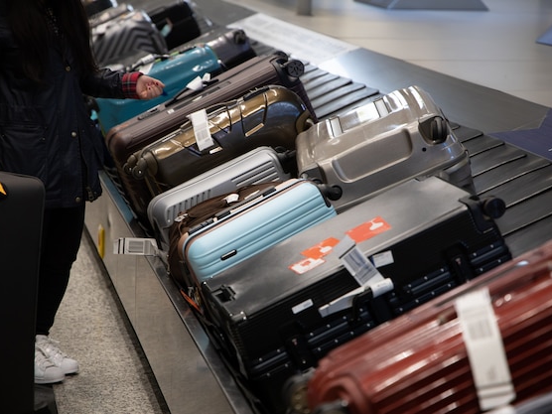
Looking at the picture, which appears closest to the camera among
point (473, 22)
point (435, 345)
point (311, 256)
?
point (435, 345)

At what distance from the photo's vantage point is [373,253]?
2.27m

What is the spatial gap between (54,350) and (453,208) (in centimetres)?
197

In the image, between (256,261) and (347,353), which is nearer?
(347,353)

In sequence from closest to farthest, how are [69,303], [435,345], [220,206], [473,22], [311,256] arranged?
[435,345] < [311,256] < [220,206] < [69,303] < [473,22]

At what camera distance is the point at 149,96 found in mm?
3287

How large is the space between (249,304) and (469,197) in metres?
0.69

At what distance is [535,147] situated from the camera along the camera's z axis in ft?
12.9

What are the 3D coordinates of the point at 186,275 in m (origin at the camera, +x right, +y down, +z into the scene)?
(-0.30, 0.23, 2.80)

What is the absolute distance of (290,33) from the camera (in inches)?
283

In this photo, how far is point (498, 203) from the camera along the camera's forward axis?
2292 mm

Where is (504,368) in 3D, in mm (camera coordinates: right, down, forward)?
(446, 316, 1640)

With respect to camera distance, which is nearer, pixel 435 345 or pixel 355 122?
pixel 435 345

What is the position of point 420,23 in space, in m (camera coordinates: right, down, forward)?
(1.32, -1.67, 7.65)

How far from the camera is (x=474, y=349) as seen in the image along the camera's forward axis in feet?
5.38

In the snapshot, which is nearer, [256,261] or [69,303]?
[256,261]

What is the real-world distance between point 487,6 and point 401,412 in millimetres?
7016

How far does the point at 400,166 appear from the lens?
9.66 ft

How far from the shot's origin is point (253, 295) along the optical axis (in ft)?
7.64

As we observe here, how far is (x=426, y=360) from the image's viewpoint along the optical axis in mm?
1645

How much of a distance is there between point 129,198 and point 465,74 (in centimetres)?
272

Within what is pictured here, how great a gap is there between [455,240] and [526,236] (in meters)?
1.01

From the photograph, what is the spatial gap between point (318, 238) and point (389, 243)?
252 millimetres
